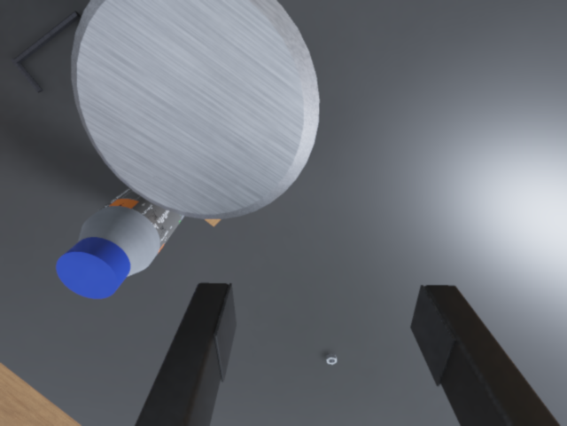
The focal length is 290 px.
distance from the bottle seen at [116, 245] to the spot at pixel [2, 40] ... 15.2 centimetres
distance from the spot at pixel [491, 161] to the nut seen at [331, 358] ... 23.4 centimetres
distance from the spot at pixel [221, 225] to the can seen at [197, 100] ... 16.7 centimetres
distance from the spot at pixel [314, 43] to the spot at pixel [86, 384] ... 43.3 centimetres
